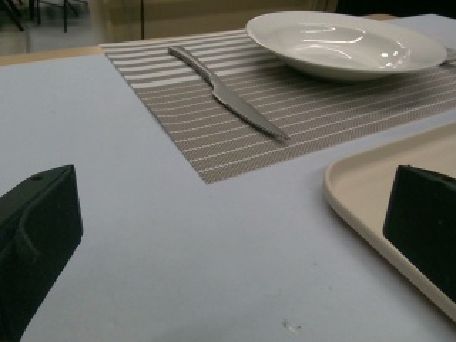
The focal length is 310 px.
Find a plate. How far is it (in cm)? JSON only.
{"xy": [342, 47], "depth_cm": 40.2}
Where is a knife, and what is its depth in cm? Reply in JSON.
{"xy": [223, 94], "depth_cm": 29.5}
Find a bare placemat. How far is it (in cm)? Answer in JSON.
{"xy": [327, 113], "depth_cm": 28.0}
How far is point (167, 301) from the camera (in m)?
0.14
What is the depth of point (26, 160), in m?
0.21
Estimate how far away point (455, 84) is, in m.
0.34
